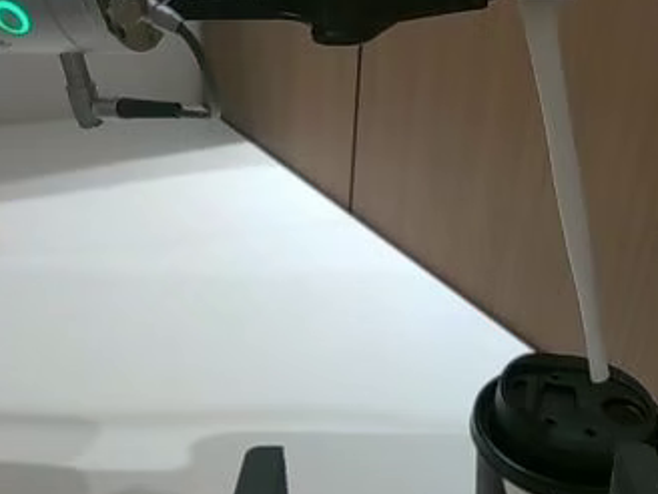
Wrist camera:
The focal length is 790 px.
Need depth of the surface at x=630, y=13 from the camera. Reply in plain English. 443 millimetres.
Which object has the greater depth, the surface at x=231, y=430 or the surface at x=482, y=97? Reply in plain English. The surface at x=482, y=97 is further away.
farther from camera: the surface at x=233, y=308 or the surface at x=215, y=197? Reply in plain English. The surface at x=215, y=197 sits farther back.
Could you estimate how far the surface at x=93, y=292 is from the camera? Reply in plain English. That's 625 millimetres.
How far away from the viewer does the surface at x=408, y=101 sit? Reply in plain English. I'd estimate 655 millimetres.
